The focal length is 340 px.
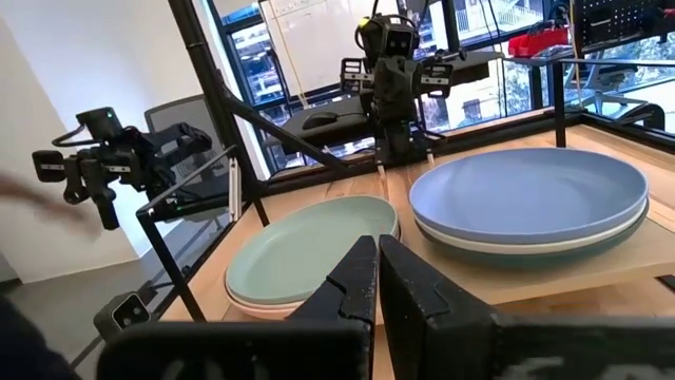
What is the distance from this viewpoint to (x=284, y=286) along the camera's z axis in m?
0.34

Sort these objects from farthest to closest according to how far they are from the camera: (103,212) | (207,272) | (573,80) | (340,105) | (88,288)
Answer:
1. (573,80)
2. (88,288)
3. (340,105)
4. (103,212)
5. (207,272)

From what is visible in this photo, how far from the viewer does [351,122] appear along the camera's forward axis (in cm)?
106.2

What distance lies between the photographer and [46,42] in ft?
7.73

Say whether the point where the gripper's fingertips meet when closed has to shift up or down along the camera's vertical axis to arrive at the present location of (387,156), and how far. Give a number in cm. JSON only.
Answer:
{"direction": "up", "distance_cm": 9.4}

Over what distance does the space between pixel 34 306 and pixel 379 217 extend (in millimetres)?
3309

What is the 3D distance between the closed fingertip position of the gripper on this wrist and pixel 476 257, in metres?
0.19

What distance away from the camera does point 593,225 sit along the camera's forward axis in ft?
0.77

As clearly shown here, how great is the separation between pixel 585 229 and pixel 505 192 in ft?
0.44

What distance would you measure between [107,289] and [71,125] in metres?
1.23

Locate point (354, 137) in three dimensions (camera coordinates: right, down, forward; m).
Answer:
(0.031, -0.168, 1.080)

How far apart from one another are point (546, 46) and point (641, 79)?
134.5 cm

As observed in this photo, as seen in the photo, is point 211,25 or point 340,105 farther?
point 211,25

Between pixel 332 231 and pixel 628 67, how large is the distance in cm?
375.0

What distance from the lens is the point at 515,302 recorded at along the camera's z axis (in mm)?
301

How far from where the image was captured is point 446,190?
0.38 metres

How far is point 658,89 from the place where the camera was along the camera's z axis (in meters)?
3.04

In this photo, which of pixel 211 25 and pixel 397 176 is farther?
pixel 211 25

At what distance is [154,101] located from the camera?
121.79 inches

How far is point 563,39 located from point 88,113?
2.82 m

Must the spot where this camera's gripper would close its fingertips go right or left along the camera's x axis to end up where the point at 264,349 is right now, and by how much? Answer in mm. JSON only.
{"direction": "left", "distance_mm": 19}

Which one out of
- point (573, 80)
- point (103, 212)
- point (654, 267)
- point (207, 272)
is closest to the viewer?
point (654, 267)

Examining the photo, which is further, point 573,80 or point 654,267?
point 573,80

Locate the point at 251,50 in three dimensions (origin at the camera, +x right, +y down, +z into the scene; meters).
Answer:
(-0.948, -1.428, 3.448)

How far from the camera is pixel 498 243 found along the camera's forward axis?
24.9 cm

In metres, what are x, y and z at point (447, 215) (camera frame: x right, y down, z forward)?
(0.104, 0.025, 0.346)

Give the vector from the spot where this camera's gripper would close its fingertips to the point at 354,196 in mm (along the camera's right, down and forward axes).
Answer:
(1, -11, 306)
